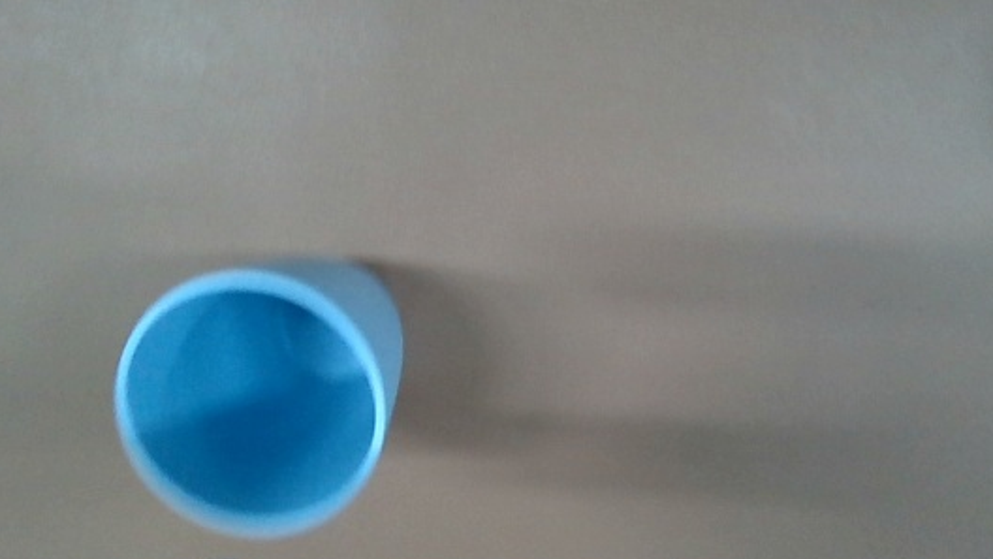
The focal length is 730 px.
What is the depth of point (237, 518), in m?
0.221
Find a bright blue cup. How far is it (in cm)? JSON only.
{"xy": [260, 373], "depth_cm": 28.7}
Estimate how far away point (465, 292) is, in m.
0.307
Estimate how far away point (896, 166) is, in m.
0.293
